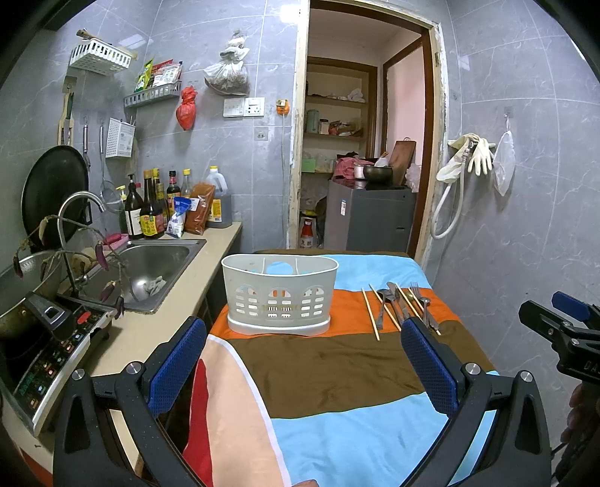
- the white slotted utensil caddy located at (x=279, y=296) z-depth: 35 cm
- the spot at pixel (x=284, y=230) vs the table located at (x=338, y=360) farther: The spot at pixel (x=284, y=230)
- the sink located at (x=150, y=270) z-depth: 74 cm
